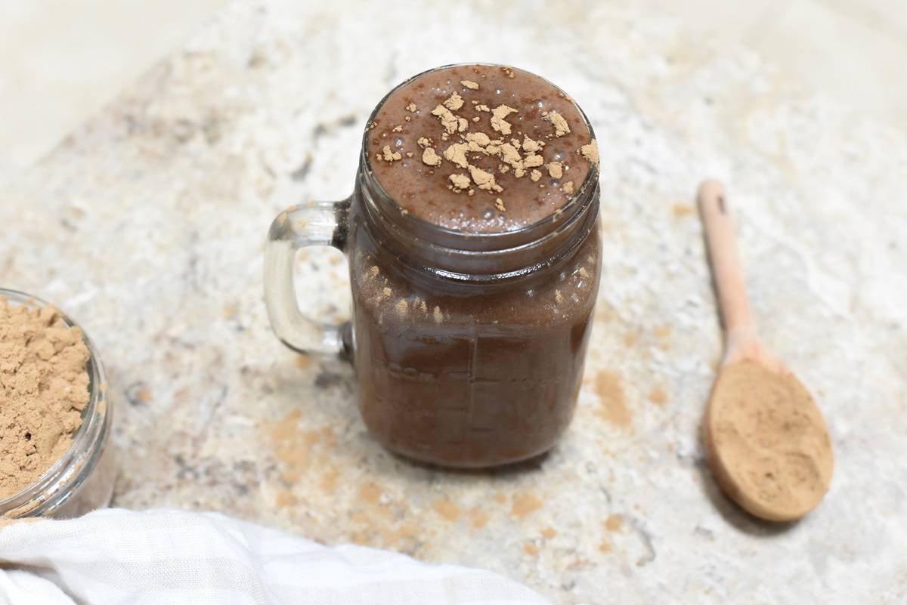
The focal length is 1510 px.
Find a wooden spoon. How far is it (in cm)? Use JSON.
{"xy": [758, 400], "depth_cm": 54.5}
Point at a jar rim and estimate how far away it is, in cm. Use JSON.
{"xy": [481, 236], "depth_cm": 44.2}
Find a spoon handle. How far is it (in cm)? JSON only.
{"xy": [726, 265], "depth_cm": 58.0}
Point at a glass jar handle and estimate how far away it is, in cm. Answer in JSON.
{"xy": [281, 274], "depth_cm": 51.1}
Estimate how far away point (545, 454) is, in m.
0.55
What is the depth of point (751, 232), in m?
0.60
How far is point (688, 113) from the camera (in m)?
0.64
